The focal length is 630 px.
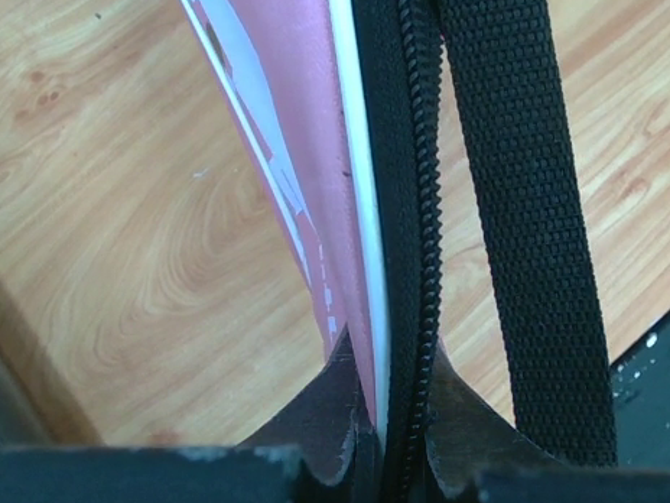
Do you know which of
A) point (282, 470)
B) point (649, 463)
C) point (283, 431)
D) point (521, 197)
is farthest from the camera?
point (649, 463)

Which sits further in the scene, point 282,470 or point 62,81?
point 62,81

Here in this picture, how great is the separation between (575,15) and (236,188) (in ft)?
0.610

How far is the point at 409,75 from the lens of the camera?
3.47 inches

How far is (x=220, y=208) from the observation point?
0.297 meters

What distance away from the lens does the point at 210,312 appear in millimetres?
296

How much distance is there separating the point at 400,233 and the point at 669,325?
261 millimetres

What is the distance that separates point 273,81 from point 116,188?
7.72 inches

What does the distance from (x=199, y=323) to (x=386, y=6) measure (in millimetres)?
230

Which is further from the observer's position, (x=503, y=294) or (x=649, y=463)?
(x=649, y=463)

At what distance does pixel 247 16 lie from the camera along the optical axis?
0.429 feet

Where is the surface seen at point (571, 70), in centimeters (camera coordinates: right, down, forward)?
(11.6, -8.9, 29.7)

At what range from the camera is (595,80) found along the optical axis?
0.297 metres

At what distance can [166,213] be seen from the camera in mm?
297

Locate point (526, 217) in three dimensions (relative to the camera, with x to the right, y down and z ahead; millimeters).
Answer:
(33, -6, 105)

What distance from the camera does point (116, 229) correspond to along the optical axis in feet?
0.974

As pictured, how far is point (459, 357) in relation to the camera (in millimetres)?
296

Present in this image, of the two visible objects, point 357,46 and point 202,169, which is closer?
point 357,46

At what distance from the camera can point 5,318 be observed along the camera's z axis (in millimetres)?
297

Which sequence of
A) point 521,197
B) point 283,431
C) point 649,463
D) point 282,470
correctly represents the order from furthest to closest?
point 649,463 > point 521,197 > point 283,431 > point 282,470

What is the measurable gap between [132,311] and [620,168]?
9.59 inches

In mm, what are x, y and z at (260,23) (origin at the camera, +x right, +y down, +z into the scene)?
(-14, -44, 122)

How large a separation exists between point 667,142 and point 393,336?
0.269m
